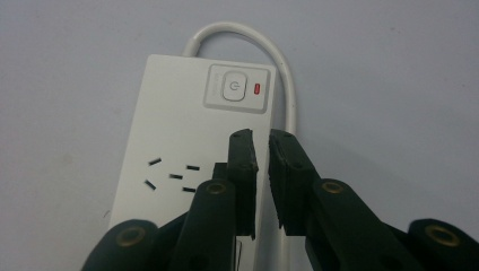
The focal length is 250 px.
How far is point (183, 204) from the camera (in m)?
0.140
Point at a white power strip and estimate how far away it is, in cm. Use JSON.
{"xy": [205, 98], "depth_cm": 15.0}
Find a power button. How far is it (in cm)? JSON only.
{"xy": [235, 77], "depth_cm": 15.0}
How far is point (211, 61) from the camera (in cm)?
15.6
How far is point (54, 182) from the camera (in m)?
0.173
